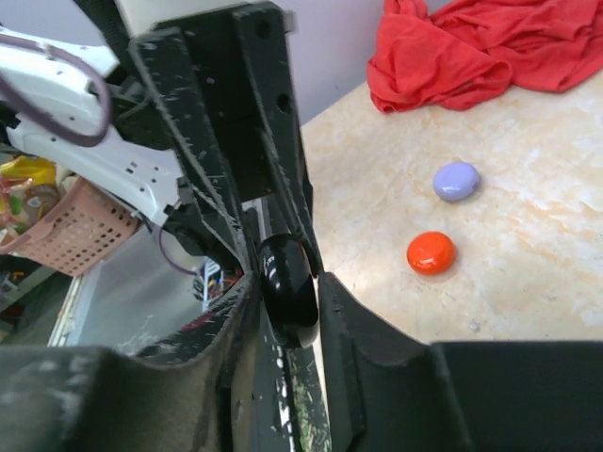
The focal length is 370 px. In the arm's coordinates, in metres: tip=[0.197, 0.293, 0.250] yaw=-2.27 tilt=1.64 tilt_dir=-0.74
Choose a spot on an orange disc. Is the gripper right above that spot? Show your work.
Orange disc: at (430, 253)
Spot straight below the gripper: (292, 279)
Offset right in the picture ≈ 0.030 m
Offset up in the picture ≈ 0.154 m
Picture right, in the arm's axes = (cos(yaw), sin(yaw)) = (cos(-2.27), sin(-2.27)) = (-0.644, -0.765)
Picture up, in the arm's axes = (-sin(yaw), cos(yaw)) = (0.765, -0.644)
Move = offset right × picture right + offset up × picture up = 0.030 × (-0.644, -0.765) + 0.154 × (0.765, -0.644) = (0.098, -0.122) m
Target = tip + move = (0.197, 0.293) + (0.098, -0.122) = (0.295, 0.171) m
Length of the move = √(0.098² + (-0.122)²) = 0.156 m
Lined up (within 0.02 m)? 0.156 ≥ 0.02, so no
